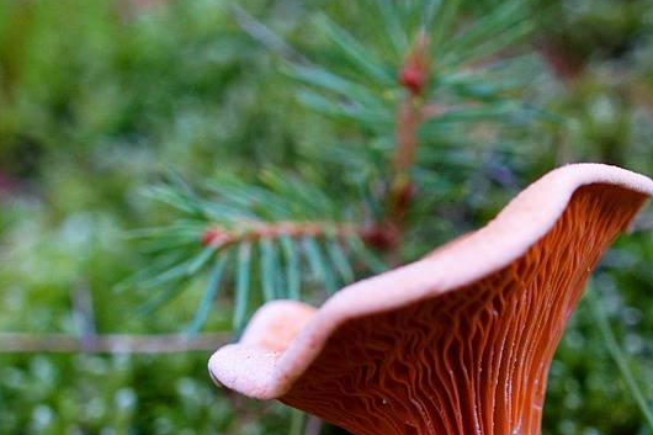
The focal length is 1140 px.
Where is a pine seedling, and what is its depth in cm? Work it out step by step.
Location: (380, 157)
Endpoints: (153, 304), (519, 1)
Size in the image = sqrt((519 - 153)**2 + (304 - 1)**2) = 475 px
True size ~ 5.5 cm
Distance = focal length * true size / size in the image = 1140 * 5.5 / 475 = 13.2 cm
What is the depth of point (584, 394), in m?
0.15
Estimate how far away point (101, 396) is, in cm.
15.9
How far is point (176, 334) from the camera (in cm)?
16.5
